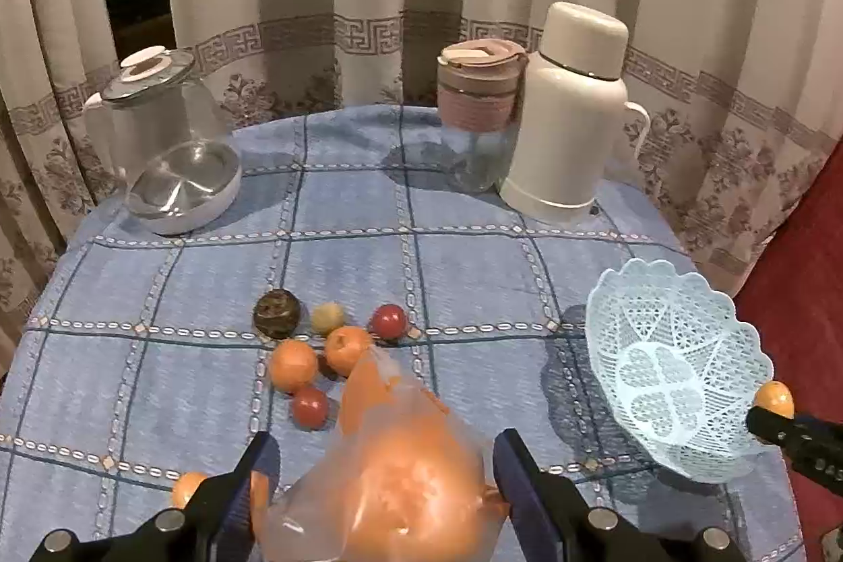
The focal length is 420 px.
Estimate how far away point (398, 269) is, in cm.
38.9
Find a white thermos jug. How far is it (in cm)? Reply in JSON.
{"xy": [575, 90], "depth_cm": 32.2}
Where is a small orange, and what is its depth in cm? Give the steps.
Pixel: (347, 343)
Endpoints: (330, 366), (359, 327)
Size in the image = √((359 - 330)² + (366 - 327)²) = 49 px
True size ≈ 3.7 cm
Depth = focal length · true size / size in the image = 420 · 3.7 / 49 = 31.7 cm
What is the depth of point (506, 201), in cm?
46.7
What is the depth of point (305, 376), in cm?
30.0
